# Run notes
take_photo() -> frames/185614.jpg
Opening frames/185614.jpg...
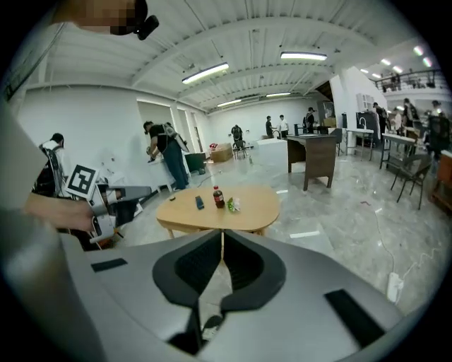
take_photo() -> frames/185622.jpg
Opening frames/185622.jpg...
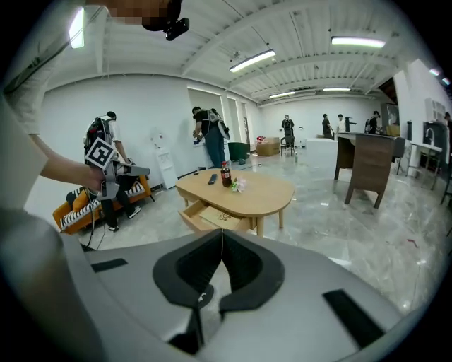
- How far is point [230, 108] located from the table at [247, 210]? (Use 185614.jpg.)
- 6.10 m.
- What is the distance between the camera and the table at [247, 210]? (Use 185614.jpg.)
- 0.64 m.
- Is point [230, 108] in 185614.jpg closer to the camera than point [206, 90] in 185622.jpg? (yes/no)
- No.
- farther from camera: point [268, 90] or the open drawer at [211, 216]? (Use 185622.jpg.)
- Point [268, 90].
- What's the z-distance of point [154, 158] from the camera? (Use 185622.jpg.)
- 2.14 m.
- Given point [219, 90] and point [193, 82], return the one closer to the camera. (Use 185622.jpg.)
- Point [193, 82].
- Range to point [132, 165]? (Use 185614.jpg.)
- 1.91 m.
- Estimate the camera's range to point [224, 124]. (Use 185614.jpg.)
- 5.62 m.
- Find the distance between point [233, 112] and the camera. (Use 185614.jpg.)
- 5.31 m.
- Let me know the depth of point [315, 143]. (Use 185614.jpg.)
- 1.07 m.
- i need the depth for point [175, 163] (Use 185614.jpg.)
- 2.11 m.
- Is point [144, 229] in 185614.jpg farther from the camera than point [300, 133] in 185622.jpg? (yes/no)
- No.
